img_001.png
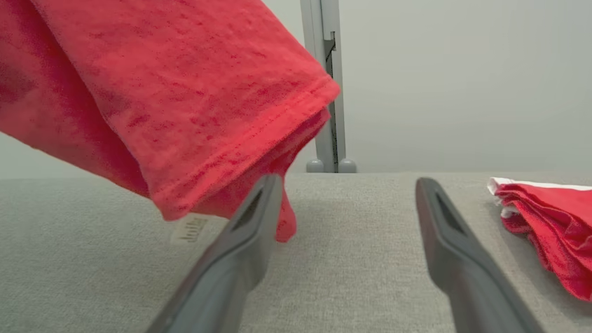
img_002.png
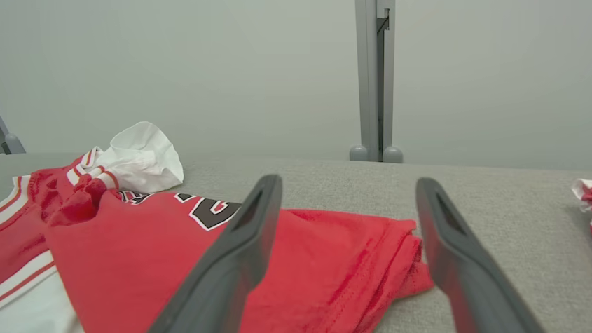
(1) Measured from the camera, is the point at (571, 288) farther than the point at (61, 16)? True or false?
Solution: False
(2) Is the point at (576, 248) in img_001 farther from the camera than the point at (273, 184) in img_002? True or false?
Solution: True
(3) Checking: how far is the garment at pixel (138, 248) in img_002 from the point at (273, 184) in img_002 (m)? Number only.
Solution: 0.162
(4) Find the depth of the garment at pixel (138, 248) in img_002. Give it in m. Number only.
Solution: 0.229
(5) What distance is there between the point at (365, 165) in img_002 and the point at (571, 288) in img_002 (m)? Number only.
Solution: 0.237
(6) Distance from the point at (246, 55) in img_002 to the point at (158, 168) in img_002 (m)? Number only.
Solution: 0.374
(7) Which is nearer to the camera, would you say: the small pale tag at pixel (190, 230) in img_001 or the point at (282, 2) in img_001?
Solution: small pale tag at pixel (190, 230) in img_001
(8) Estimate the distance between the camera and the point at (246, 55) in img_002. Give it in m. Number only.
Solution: 0.675
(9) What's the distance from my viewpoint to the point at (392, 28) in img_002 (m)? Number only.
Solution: 0.563
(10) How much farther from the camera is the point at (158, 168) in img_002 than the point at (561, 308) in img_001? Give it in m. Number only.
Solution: 0.169
